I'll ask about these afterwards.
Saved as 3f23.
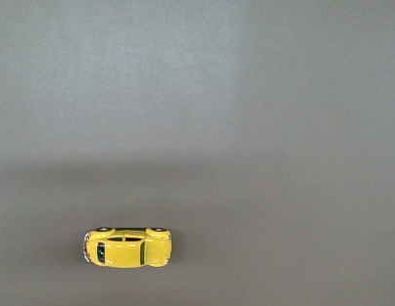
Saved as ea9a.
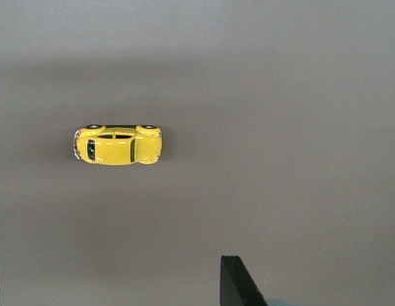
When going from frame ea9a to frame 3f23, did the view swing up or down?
up
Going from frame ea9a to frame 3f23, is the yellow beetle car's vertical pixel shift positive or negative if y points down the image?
positive
